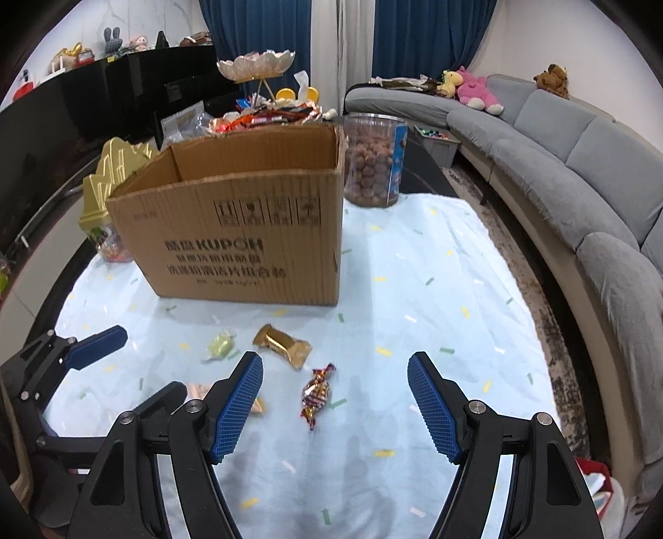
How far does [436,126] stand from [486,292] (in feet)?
5.847

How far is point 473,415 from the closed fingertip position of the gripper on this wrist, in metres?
0.075

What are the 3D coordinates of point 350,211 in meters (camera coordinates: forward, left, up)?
(0.390, -0.023, 0.116)

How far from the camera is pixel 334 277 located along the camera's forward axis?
23.4 centimetres

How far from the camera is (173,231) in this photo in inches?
7.57

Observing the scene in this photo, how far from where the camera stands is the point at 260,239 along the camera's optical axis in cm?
19.9

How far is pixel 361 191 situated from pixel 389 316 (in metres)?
0.218

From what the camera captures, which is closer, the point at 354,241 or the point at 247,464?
the point at 247,464

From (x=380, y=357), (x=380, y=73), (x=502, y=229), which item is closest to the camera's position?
(x=380, y=357)

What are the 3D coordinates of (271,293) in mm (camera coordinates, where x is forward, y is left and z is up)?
(255, 65, -8)

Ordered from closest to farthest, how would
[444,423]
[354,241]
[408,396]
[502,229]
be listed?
[444,423], [408,396], [354,241], [502,229]

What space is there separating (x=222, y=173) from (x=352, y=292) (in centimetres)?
23.0

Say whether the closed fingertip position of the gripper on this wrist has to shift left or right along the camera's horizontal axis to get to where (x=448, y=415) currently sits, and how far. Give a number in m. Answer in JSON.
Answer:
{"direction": "right", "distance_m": 0.038}

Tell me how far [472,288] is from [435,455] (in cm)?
20.0

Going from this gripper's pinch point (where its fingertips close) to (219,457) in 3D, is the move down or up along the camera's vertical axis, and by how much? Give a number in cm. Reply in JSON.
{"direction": "down", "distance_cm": 1.9}

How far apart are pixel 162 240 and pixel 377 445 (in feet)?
0.870

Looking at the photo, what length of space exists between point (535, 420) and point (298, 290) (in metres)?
0.223

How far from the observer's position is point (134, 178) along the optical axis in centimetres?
20.2

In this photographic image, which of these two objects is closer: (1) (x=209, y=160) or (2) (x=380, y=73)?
(1) (x=209, y=160)

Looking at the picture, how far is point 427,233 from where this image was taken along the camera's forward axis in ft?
1.163

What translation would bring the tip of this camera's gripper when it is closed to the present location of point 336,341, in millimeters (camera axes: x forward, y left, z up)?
(114, 0, -18)

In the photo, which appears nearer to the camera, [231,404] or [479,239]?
[231,404]

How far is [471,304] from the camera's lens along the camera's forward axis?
0.269 meters

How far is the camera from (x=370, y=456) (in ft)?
0.564

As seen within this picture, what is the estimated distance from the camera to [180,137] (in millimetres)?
438

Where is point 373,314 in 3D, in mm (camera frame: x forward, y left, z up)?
(264, -40, -31)

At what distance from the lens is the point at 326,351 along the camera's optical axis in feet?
0.776
